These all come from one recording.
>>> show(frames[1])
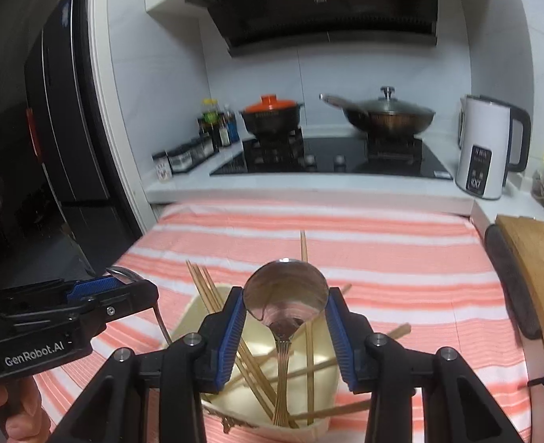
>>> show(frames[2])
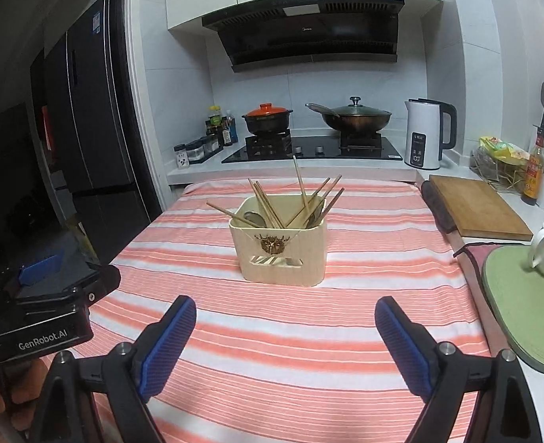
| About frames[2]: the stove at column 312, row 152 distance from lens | 99.7 cm |
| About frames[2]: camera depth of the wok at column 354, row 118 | 87.5 cm |
